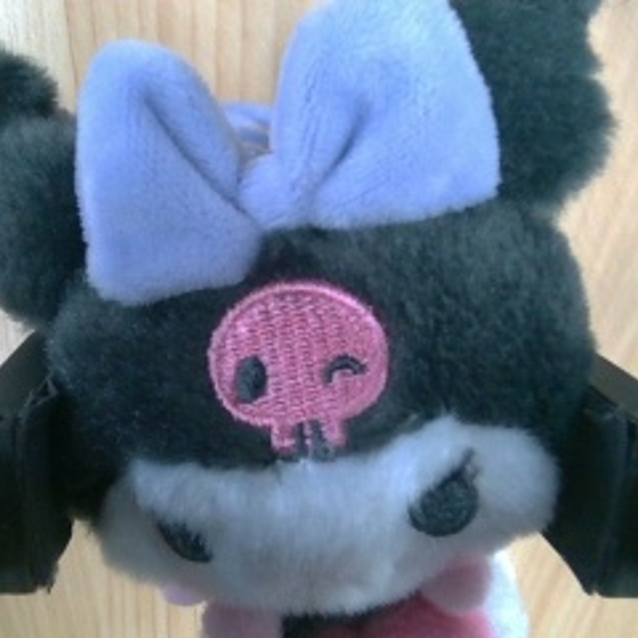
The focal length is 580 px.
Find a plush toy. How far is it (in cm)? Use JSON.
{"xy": [285, 269], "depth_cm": 6.3}
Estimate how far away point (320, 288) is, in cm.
6.2
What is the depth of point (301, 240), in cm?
6.4
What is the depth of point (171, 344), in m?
0.07
